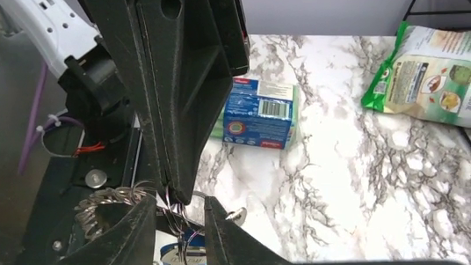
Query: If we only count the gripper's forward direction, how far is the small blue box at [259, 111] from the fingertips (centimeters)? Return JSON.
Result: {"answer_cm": 26.3}
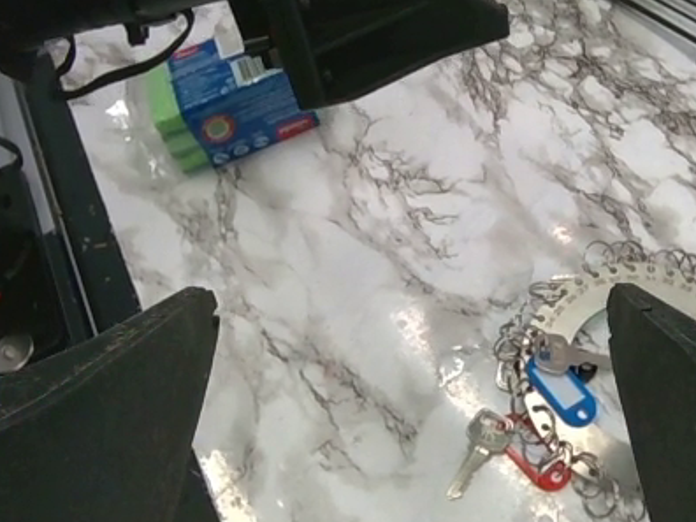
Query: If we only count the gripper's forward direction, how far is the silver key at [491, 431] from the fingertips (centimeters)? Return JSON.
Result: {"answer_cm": 7.4}
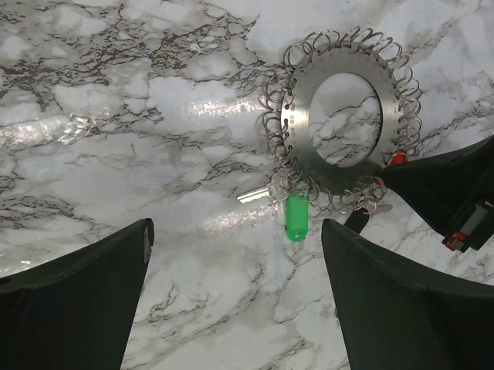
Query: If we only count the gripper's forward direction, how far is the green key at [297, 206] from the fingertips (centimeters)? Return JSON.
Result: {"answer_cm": 8.2}
